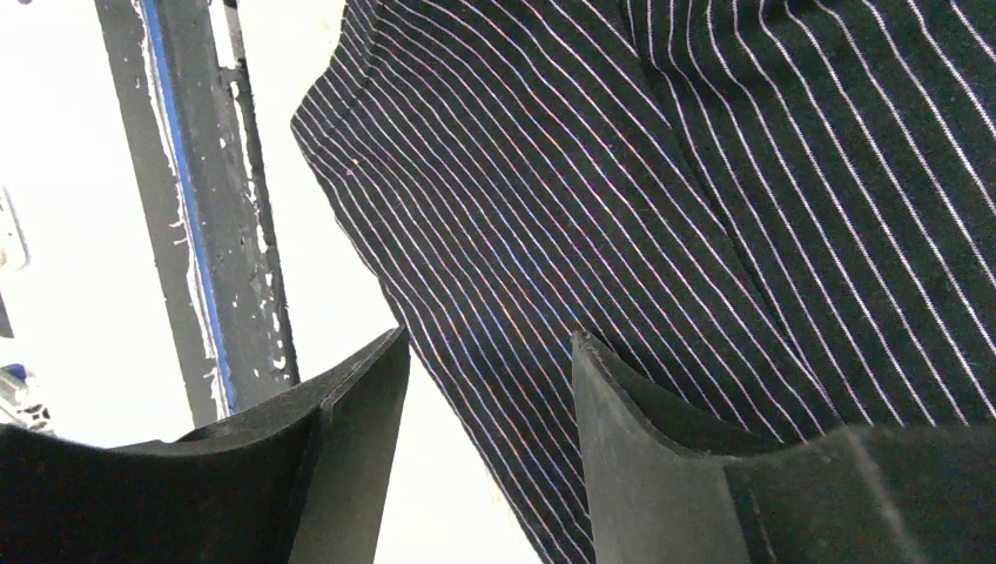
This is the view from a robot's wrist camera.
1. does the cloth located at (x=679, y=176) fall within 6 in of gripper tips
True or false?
true
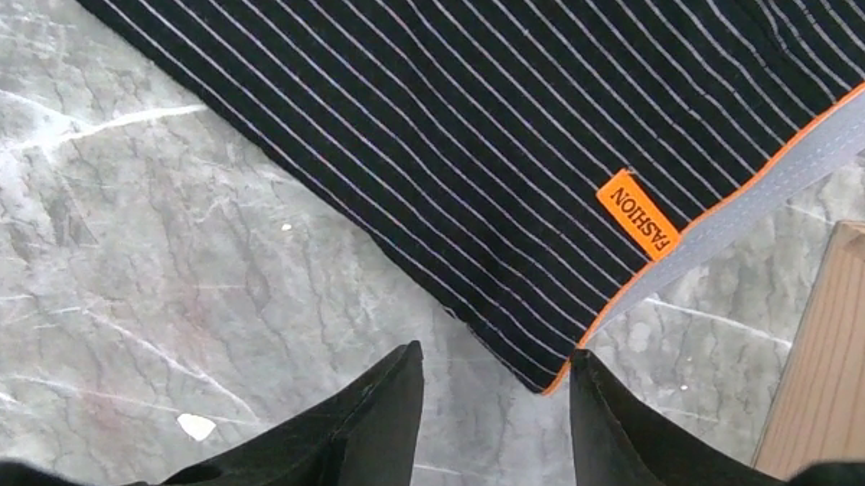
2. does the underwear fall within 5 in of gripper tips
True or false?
true
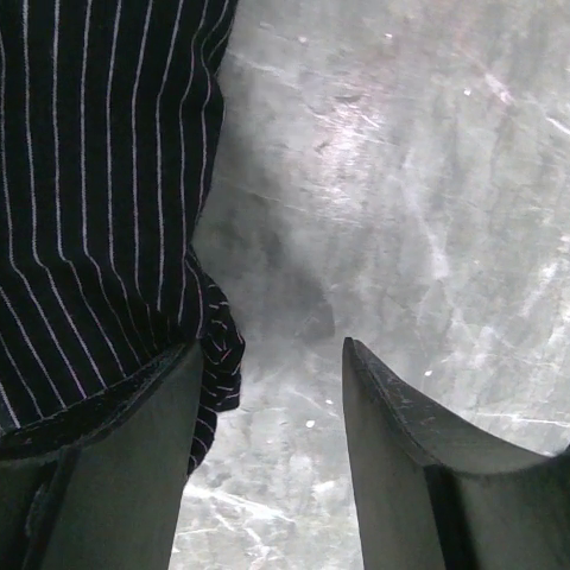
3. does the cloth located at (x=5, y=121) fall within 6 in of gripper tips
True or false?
true
